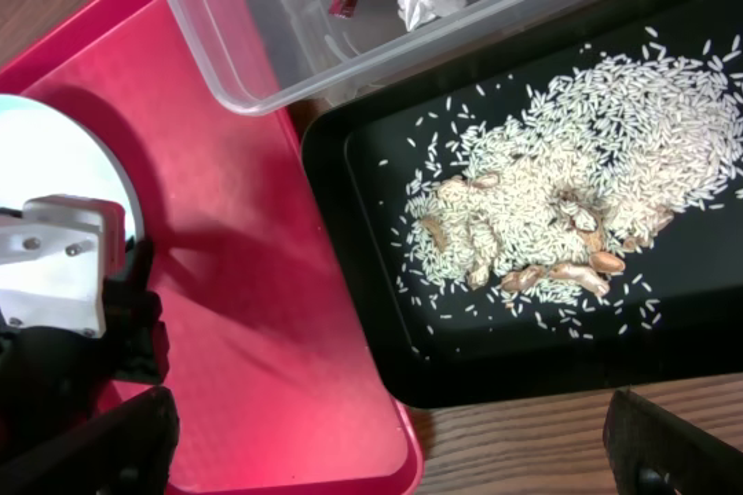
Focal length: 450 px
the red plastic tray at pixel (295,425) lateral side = left
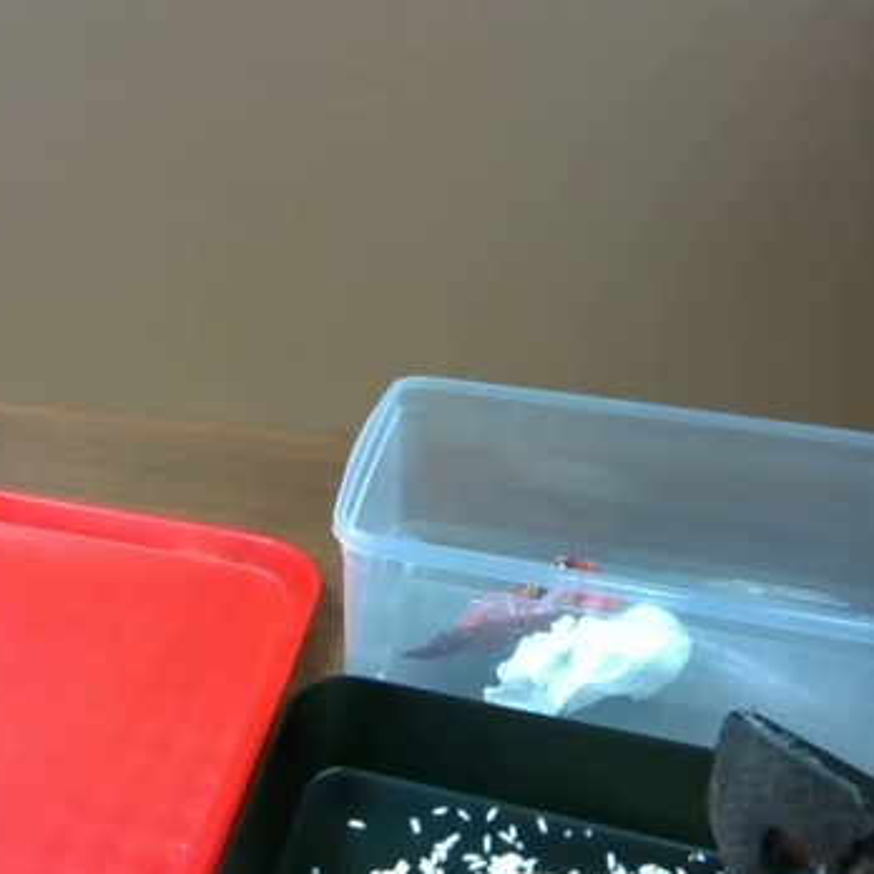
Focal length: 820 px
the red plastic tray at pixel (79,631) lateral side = left
